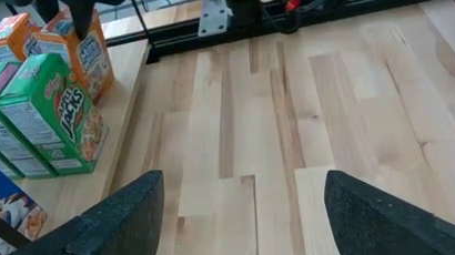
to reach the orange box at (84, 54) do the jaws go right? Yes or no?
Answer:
No
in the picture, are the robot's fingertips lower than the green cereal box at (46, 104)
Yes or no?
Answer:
Yes
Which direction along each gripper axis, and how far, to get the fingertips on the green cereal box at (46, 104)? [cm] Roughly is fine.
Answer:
Left 18 centimeters, down 5 centimeters, forward 24 centimeters
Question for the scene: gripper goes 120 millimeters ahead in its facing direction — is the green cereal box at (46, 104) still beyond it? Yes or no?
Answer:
Yes
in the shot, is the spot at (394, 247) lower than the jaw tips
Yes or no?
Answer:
Yes
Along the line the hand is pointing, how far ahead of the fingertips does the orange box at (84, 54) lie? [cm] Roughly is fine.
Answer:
36 centimeters
